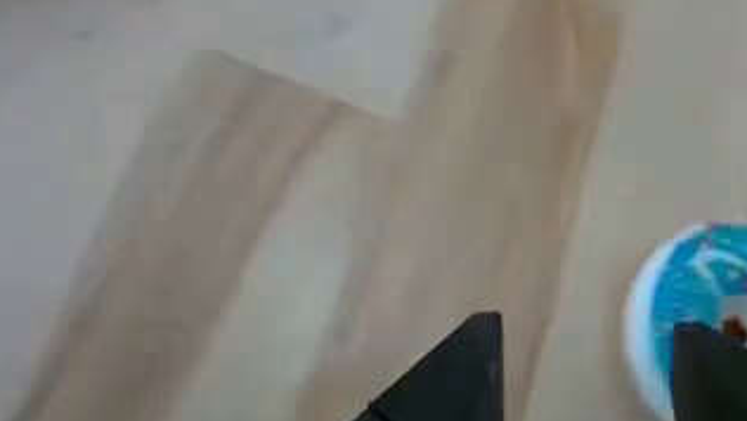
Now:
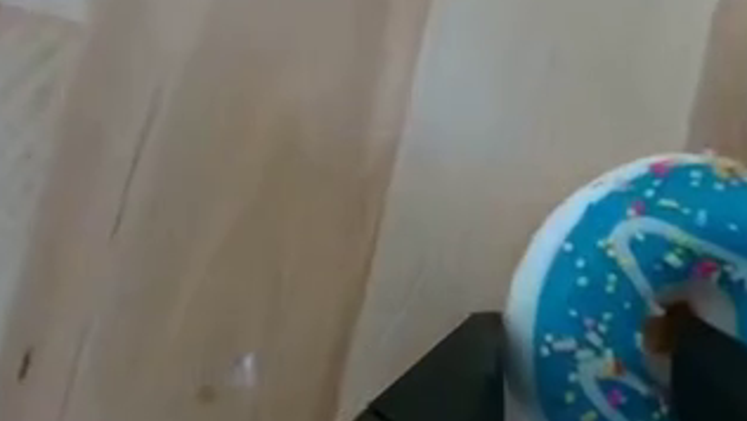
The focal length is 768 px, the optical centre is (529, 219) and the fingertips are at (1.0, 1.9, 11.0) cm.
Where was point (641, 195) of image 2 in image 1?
[709, 236]
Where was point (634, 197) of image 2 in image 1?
[705, 238]
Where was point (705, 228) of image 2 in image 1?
out of view
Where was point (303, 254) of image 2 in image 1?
[518, 270]
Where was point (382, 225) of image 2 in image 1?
[566, 257]
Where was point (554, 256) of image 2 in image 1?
[660, 271]
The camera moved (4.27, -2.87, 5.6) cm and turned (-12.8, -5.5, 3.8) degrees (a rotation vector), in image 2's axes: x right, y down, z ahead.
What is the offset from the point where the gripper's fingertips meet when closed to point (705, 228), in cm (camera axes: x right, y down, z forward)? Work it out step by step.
Same point in image 1: out of view, so can't triangulate
Depth ≈ 10.6 cm
Right of the camera = (x - centre x) · depth / focal length = (705 - 529) · 10.6 / 768 = 2.4 cm
Down from the camera = (y - centre y) · depth / focal length = (228 - 219) · 10.6 / 768 = 0.1 cm
Offset = (right, down, depth) - fingertips = (2.4, 0.1, 10.6) - (1.0, 1.9, 11.0) = (1.4, -1.8, -0.4) cm
Between the fingers? maybe
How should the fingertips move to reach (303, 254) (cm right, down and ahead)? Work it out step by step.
Same point in image 1: (518, 270)
Lens distortion: small
Corrected for the turn = (518, 270) rotated by (12.8, 5.5, -3.8) degrees = (590, 95)
Shift in x = 590 - 303 = 287 px
Pixels from centre = 590 - 529 = 61 px
Depth = (focal length · move right - pixels from centre · move ahead) / shift = (768 · 4.27 - 61 · 5.6) / 287 = (3279.36 - 341.6) / 287 = 2937.76 / 287 = 10.2 cm
Right of the camera = (x - centre x) · depth / focal length = (303 - 529) · 10.2 / 768 = -3.0 cm
Down from the camera = (y - centre y) · depth / focal length = (254 - 219) · 10.2 / 768 = 0.5 cm
Offset = (right, down, depth) - fingertips = (-3.0, 0.5, 10.2) - (1.0, 1.9, 11.0) = (-4.0, -1.4, -0.8) cm
Between the fingers? maybe
